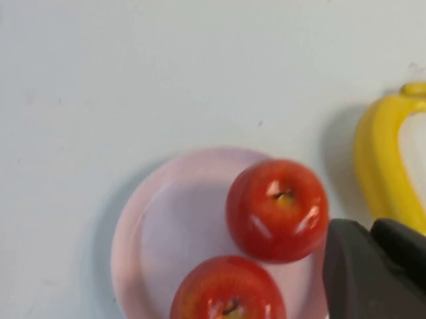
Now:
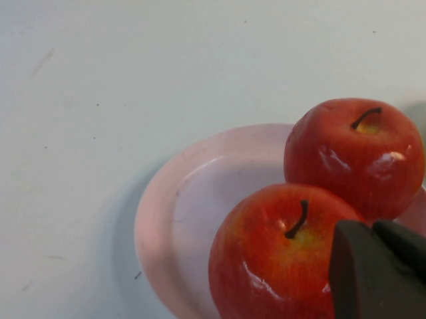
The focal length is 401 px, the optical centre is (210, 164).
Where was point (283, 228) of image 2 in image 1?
[222, 310]
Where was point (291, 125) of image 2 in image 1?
[238, 150]
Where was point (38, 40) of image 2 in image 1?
out of view
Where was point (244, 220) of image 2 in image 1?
[194, 305]
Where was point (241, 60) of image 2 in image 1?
[195, 47]
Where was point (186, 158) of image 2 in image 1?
[148, 183]
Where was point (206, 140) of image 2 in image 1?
[164, 165]
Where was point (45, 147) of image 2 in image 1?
[15, 159]
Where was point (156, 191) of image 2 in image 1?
[124, 220]
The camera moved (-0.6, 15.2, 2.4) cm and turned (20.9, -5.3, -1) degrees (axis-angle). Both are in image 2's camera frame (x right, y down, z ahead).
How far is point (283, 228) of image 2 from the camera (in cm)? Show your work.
Same point in image 1: (222, 310)
Lens distortion: small
Without the rotation = (222, 310) rotated by (-20.9, 5.3, 1) degrees = (263, 514)
Parallax in y = 514 − 228 = 286 px
Pixels from centre = 514 − 164 = 350 px
Depth = (focal length × move down − pixels from centre × move ahead) ÷ parallax = (401 × 15.2 − 350 × 2.4) ÷ 286 = (6095.2 − 840) ÷ 286 = 5255.2 ÷ 286 = 18.4 cm
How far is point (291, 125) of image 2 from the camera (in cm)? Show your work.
Same point in image 1: (238, 150)
Lens distortion: small
Without the rotation = (238, 150) rotated by (-20.9, 5.3, 1) degrees = (278, 303)
Parallax in y = 303 − 125 = 178 px
Pixels from centre = 303 − 164 = 139 px
Depth = (focal length × move down − pixels from centre × move ahead) ÷ parallax = (401 × 15.2 − 139 × 2.4) ÷ 178 = (6095.2 − 333.6) ÷ 178 = 5761.6 ÷ 178 = 32.4 cm
